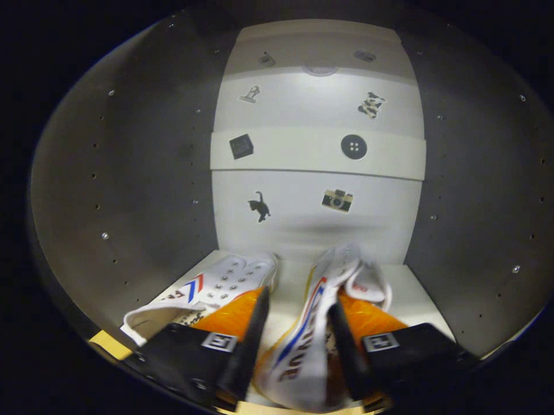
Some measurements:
**Question:** How far away from the viewer does point (262,166) sit (cm)?
**Answer:** 27.7 cm

**Question:** What is the distance between the camera and the shelf at (414,293) (cm)?
**Answer:** 17.0 cm

**Question:** Please identify which of point (214,316) and point (279,302) is nearest the camera.
**Answer:** Point (214,316)

**Question:** Tell me which of point (152,286) and point (446,294) is more distant from the lens.
**Answer:** Point (152,286)

**Question:** Tell me the distance from the viewpoint to point (356,143). Give it in cm.
**Answer:** 23.5 cm

**Question:** For this image, determine the depth of point (260,237). Give it in cm.
**Answer:** 30.6 cm

